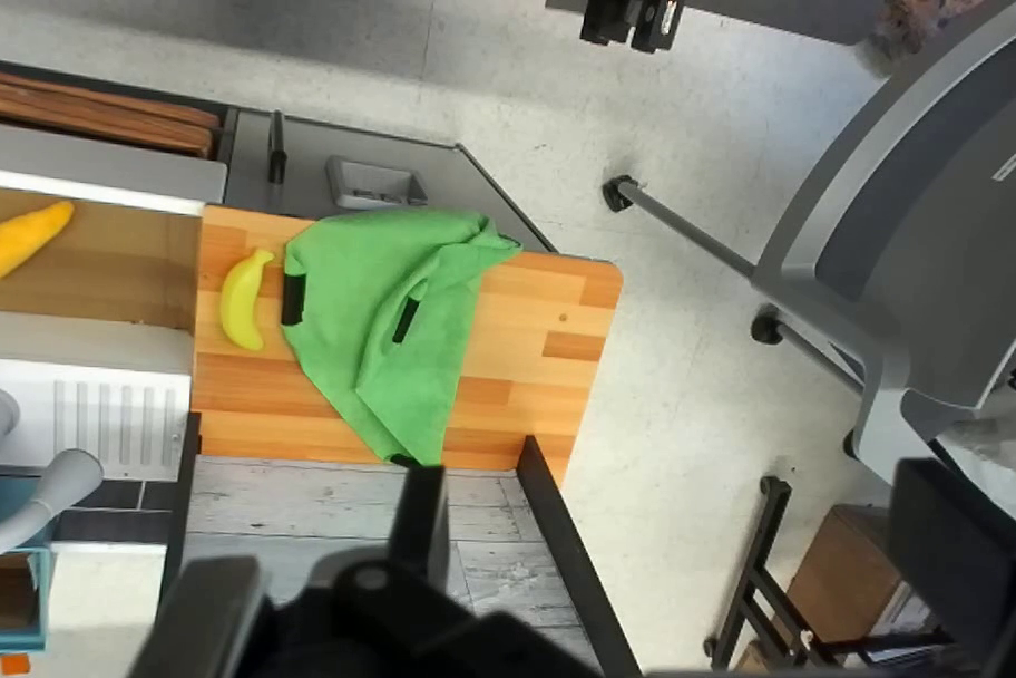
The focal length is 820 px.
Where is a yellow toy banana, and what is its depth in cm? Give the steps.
Position in the image: (245, 277)
Opposite edges: (238, 345), (249, 255)
Size in the image = sqrt((249 - 238)**2 + (345 - 255)**2) = 91 px
Physical size ~ 7.9 cm
Distance = focal length * physical size / size in the image = 820 * 7.9 / 91 = 71.2 cm
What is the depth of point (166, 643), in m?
0.099
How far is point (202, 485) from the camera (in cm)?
74.4
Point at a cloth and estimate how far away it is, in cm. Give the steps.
Position in the image: (388, 265)
Opposite edges: (340, 414), (417, 209)
Size in the image = sqrt((417 - 340)**2 + (414 - 209)**2) = 219 px
Physical size ~ 20.2 cm
Distance = focal length * physical size / size in the image = 820 * 20.2 / 219 = 75.6 cm
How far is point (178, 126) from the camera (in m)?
0.949
